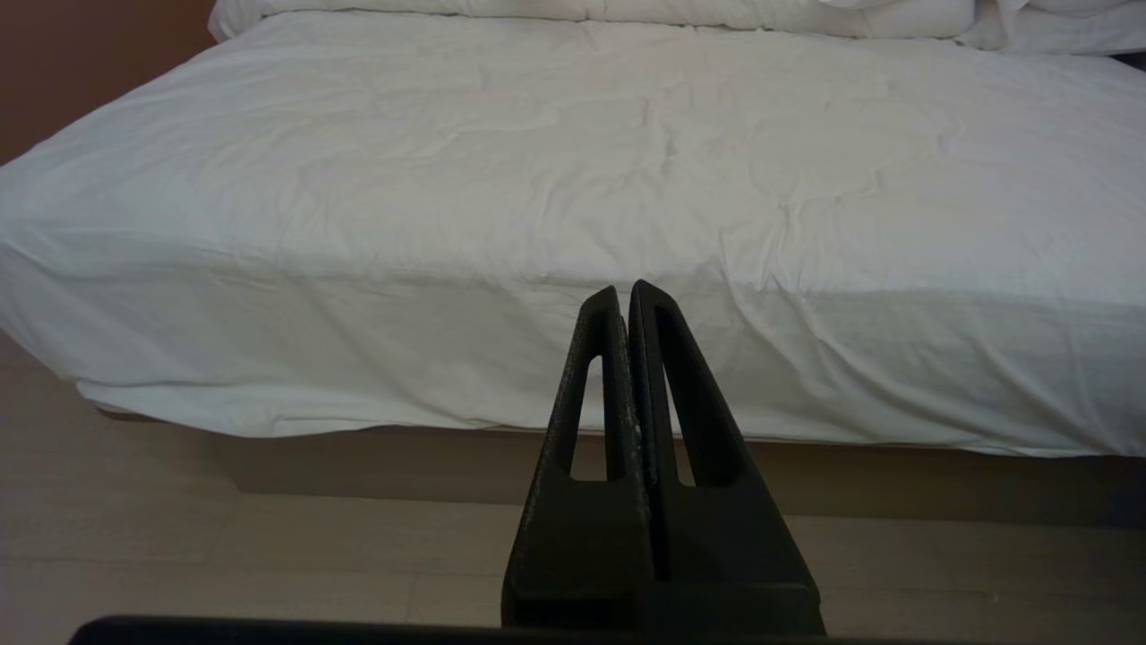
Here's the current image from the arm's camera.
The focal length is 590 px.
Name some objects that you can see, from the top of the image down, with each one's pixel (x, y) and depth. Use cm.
- white pillow: [1050, 41]; 127.2 cm
- white bed sheet: [312, 222]; 65.2 cm

